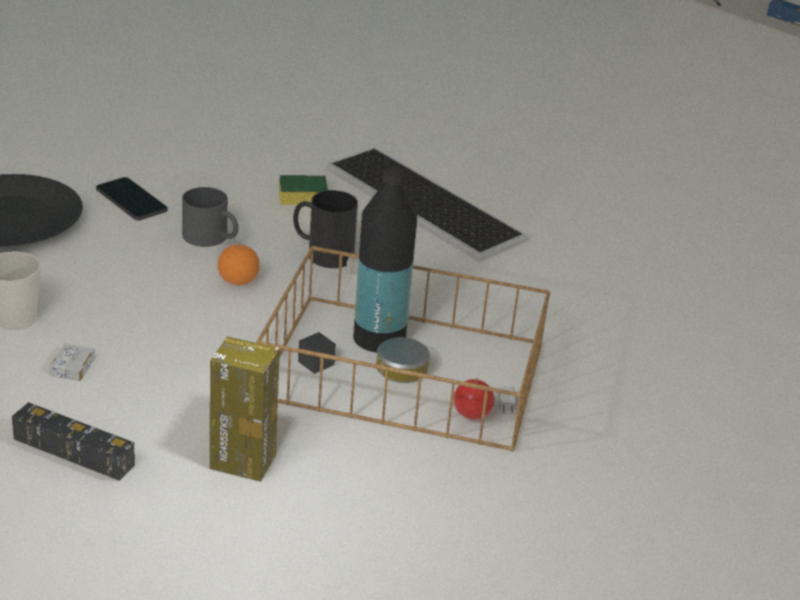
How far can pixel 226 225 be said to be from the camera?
8.307ft

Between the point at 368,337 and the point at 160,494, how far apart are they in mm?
473

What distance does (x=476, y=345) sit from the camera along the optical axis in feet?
7.62

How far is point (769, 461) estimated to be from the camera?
2124mm

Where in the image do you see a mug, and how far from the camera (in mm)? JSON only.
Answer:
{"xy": [330, 226], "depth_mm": 2444}

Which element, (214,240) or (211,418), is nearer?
(211,418)

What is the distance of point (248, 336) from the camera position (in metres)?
2.29

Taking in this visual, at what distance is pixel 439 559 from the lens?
1890 millimetres

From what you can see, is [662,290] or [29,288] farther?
[662,290]

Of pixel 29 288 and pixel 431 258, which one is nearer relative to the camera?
pixel 29 288

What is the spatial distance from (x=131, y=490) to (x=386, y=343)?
1.628 ft

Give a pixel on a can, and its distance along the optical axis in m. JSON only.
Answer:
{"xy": [403, 358], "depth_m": 2.216}

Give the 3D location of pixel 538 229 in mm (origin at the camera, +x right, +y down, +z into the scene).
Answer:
(263, -134, 2665)

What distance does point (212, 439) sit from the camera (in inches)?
77.86

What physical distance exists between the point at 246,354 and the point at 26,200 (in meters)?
0.87

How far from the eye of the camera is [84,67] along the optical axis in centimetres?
311.9

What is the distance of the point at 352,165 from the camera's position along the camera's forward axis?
2.79m

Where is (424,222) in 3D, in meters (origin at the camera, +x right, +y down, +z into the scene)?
(0.046, -0.145, 2.626)

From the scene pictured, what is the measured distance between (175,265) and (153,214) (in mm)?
175
